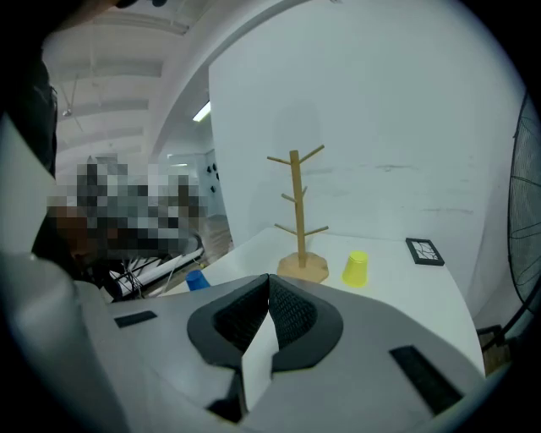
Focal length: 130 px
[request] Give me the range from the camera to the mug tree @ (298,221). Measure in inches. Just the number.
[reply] 13.0
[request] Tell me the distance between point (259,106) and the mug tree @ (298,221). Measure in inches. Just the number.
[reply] 25.5
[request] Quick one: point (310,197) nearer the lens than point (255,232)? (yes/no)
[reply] Yes.
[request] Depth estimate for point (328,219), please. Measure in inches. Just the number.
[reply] 21.5
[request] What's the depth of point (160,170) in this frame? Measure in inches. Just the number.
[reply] 115.4
